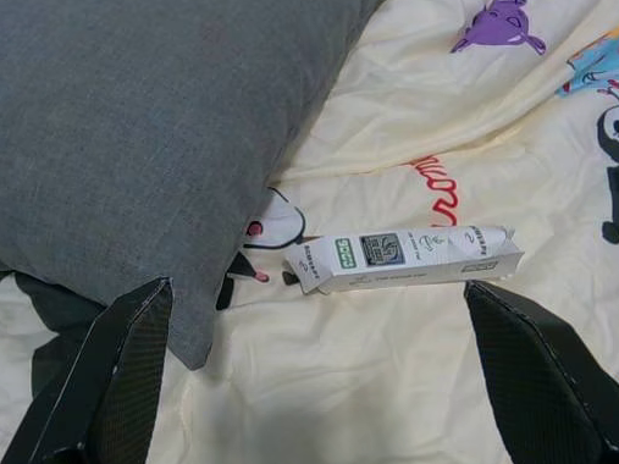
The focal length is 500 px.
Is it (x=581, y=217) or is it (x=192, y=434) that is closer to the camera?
(x=192, y=434)

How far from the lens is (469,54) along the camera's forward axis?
46.2 cm

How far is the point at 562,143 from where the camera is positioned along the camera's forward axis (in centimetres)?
44.0

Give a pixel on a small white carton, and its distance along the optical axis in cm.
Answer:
[403,259], 31.8 cm

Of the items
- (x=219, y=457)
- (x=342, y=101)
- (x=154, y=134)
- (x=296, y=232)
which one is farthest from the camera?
(x=342, y=101)

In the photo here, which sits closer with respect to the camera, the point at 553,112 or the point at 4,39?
the point at 4,39

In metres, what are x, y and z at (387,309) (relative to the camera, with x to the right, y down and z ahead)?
(0.050, 0.050, 0.326)

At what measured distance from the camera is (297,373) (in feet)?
0.98

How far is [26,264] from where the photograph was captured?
0.25m

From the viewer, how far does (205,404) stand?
292mm

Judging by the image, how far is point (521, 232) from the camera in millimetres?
380

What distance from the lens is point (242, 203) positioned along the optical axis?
0.894 feet

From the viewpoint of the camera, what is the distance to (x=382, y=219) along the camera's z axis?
37.2cm

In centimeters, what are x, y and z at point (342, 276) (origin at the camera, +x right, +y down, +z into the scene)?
(2.0, 2.8, 31.4)

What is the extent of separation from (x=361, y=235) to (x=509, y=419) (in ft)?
0.77

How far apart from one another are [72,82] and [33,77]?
23 millimetres

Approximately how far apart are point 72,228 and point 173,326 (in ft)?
0.22

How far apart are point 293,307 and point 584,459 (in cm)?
25.5
